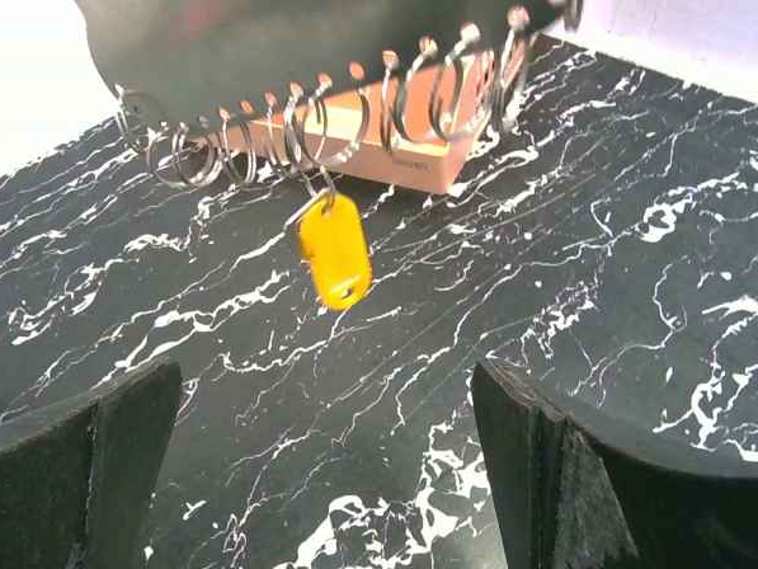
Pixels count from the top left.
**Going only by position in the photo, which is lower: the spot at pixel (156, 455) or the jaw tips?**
the spot at pixel (156, 455)

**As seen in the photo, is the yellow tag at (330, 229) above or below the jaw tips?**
above

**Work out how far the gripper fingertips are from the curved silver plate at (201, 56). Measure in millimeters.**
93 millimetres

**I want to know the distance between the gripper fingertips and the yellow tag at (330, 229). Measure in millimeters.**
49 millimetres

